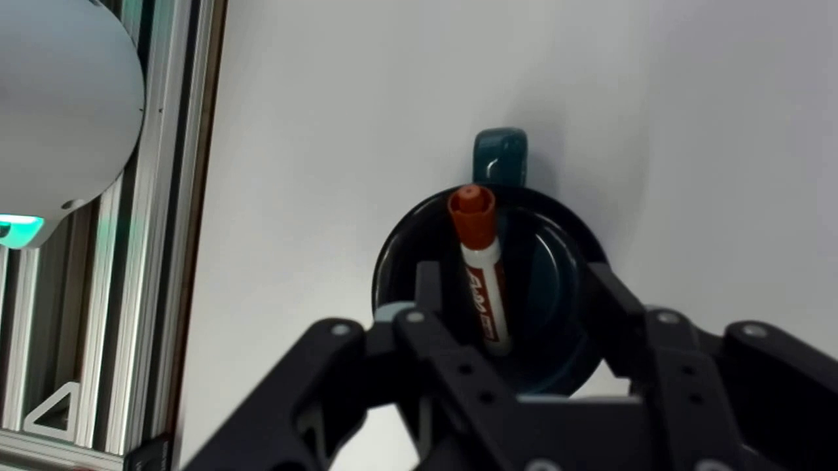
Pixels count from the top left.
From this photo, how wide is the orange cap?
=> 1.7 centimetres
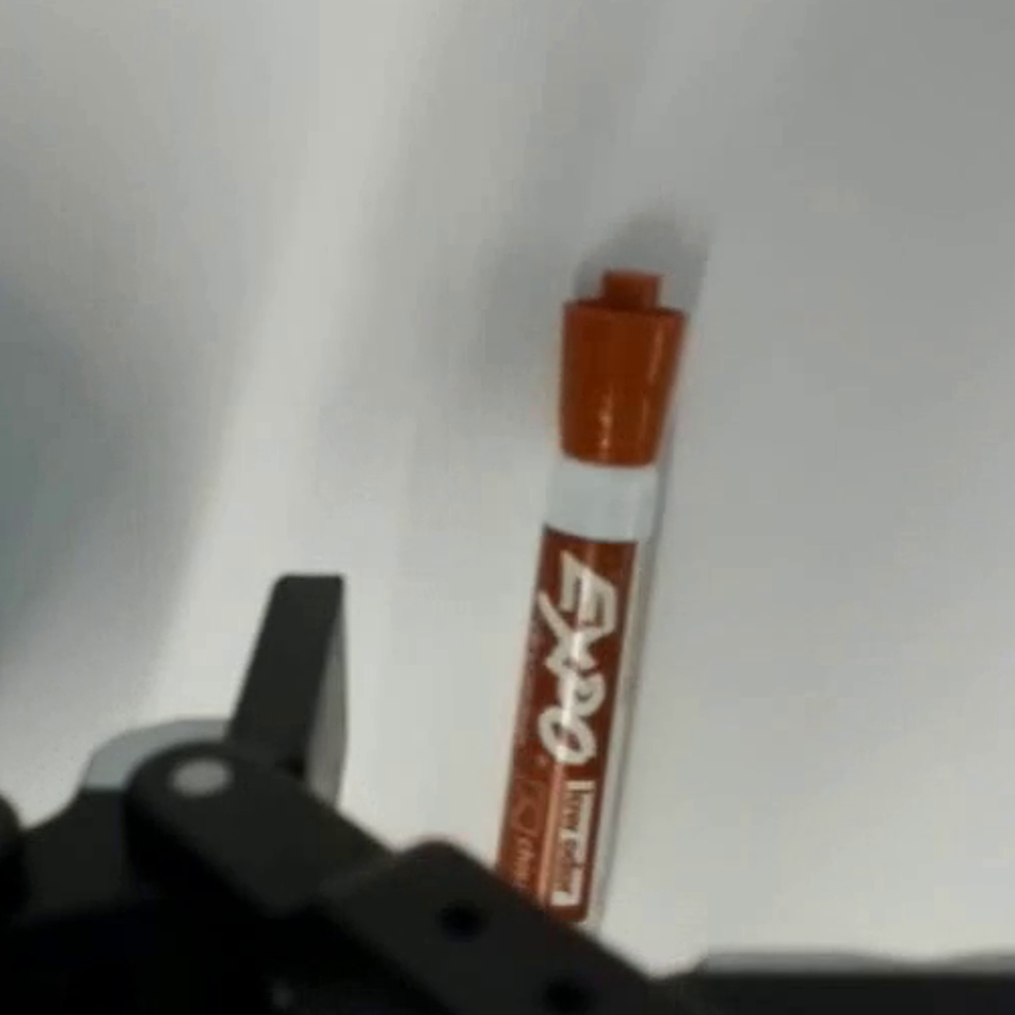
From this photo, how wide is the reddish-orange cap?
=> 1.8 centimetres
